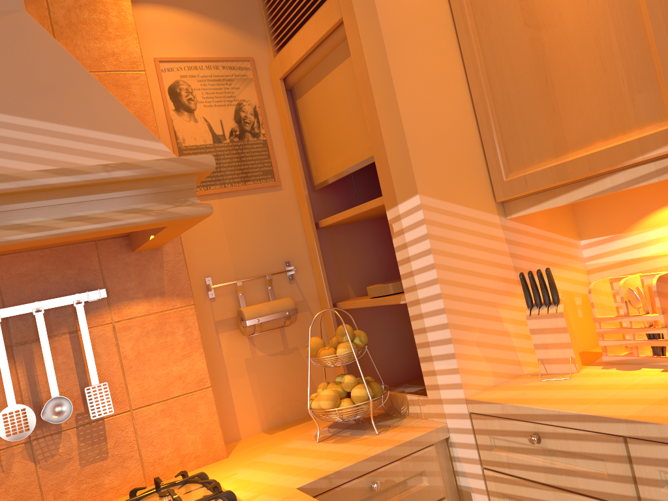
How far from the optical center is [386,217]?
2.36 meters

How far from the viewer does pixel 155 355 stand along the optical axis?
1.70 metres

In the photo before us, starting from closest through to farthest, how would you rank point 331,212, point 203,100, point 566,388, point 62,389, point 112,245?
point 566,388 < point 62,389 < point 112,245 < point 203,100 < point 331,212

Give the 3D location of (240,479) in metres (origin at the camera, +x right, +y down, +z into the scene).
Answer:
(-0.25, 0.61, 1.54)

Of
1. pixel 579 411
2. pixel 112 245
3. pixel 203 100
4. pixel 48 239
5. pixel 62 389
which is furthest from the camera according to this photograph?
pixel 203 100

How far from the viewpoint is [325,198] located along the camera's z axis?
223 cm

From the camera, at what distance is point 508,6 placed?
5.05 feet

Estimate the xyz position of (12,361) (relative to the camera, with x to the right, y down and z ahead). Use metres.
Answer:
(-0.85, 0.29, 1.53)

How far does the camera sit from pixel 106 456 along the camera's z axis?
1602 millimetres

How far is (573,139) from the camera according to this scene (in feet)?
4.74

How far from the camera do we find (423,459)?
1.57 m

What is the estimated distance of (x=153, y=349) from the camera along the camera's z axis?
1702 millimetres

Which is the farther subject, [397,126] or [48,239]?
[397,126]

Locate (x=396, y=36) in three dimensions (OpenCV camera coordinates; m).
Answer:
(0.17, -0.59, 1.60)

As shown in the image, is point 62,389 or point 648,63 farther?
point 62,389

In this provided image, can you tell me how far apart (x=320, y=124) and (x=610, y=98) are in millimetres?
1001

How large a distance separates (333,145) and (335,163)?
0.21ft

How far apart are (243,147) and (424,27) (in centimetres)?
78

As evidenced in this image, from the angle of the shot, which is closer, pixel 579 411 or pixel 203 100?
pixel 579 411

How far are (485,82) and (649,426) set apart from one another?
3.27 feet

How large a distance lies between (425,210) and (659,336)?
0.67 m

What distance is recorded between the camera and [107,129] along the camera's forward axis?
1.29 meters

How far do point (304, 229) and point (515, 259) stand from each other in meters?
0.79
